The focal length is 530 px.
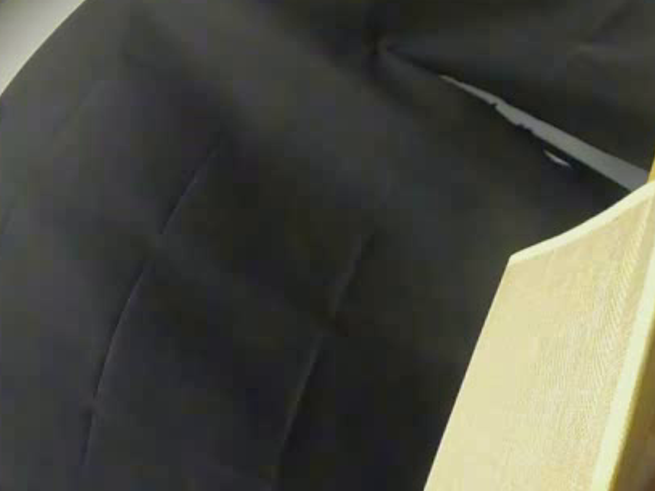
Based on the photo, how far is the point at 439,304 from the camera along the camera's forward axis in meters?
0.89

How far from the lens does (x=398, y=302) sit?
89.7 cm

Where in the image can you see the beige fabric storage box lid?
(567,369)

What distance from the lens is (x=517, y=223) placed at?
893mm

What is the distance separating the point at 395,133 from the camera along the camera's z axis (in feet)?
3.09

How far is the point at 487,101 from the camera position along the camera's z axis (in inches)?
37.42

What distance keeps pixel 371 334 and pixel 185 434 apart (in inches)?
16.24

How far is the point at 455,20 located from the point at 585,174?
42.2 centimetres

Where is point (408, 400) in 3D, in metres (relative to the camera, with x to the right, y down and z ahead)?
(0.127, 0.302, 0.866)

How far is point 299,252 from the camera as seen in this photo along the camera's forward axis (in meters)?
0.93

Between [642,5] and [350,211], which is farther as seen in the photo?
[350,211]

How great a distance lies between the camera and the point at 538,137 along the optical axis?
94.3cm

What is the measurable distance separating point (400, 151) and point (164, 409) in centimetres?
68.0

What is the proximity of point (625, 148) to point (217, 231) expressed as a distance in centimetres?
78.3

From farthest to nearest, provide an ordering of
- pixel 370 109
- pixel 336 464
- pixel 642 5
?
pixel 370 109 > pixel 336 464 > pixel 642 5

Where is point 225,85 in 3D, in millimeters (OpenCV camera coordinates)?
(-230, -347, 998)

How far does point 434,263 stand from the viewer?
0.90 m

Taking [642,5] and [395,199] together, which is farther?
[395,199]
